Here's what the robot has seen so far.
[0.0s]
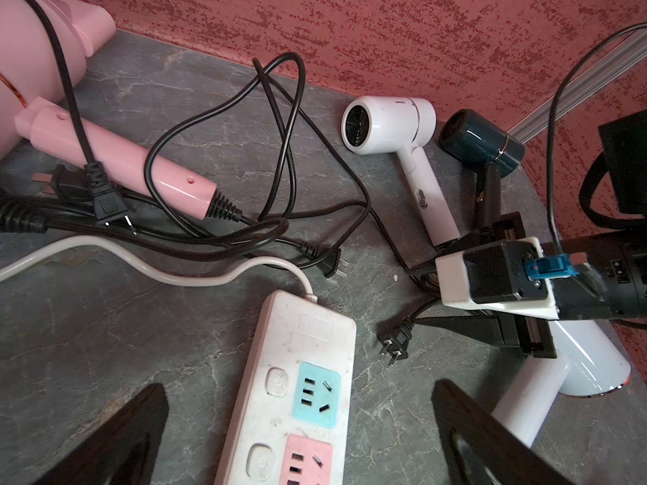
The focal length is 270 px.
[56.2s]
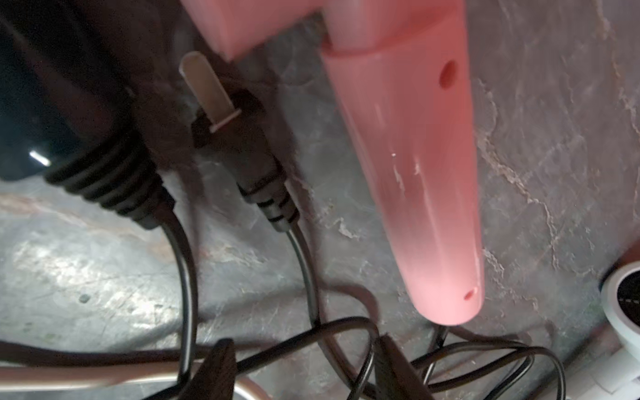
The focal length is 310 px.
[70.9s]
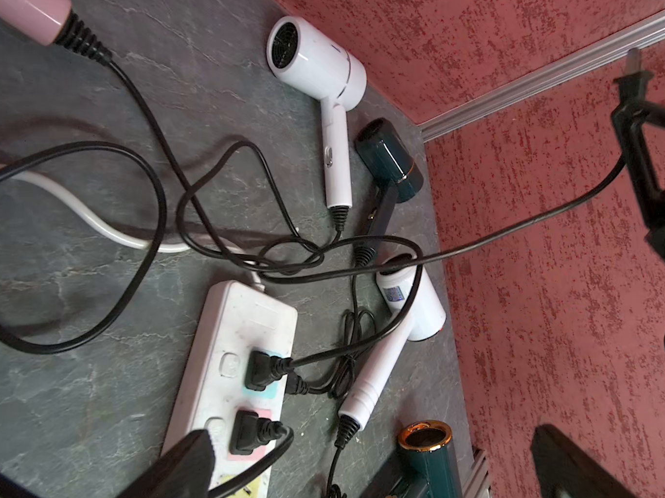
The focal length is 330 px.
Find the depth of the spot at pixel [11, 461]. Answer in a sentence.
Its depth is about 0.189 meters.
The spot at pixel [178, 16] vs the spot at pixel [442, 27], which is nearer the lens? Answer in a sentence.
The spot at pixel [178, 16] sits closer.
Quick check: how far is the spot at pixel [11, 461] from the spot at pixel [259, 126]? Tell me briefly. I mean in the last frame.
Straight line: 0.306 meters.
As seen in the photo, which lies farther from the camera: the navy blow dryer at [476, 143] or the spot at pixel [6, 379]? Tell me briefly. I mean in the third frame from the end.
Farther: the navy blow dryer at [476, 143]
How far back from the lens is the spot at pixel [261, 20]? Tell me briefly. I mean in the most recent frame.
0.410 meters.
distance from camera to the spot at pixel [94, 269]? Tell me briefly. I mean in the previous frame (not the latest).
Estimated at 0.099 meters.
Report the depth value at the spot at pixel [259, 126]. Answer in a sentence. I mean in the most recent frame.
The camera is 0.373 meters from the spot at pixel [259, 126].
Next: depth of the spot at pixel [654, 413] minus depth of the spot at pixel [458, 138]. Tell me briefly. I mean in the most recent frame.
Roughly -0.265 meters.
